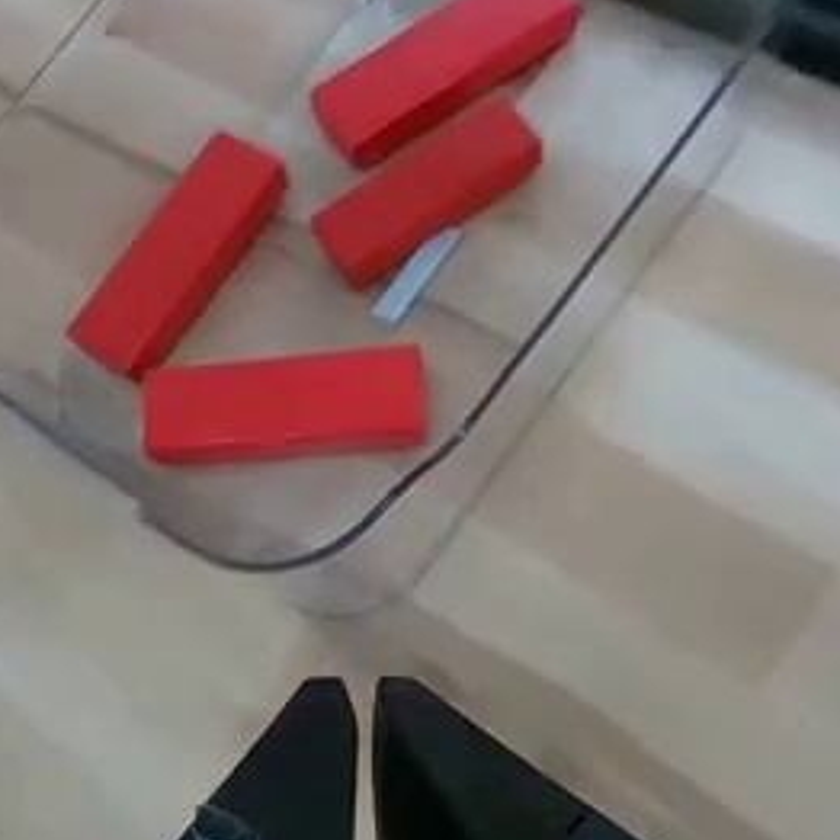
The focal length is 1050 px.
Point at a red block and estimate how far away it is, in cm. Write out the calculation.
Position in the image: (197, 238)
Edge pixels: (102, 364), (259, 153)
Apparent size = √((259 - 102)² + (364 - 153)²) = 263 px
Actual size ≈ 8.9 cm
Distance = focal length × actual size / apparent size = 1050 × 8.9 / 263 = 35.5 cm
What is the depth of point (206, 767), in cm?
32.1
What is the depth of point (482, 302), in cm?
34.1
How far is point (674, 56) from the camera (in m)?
0.349
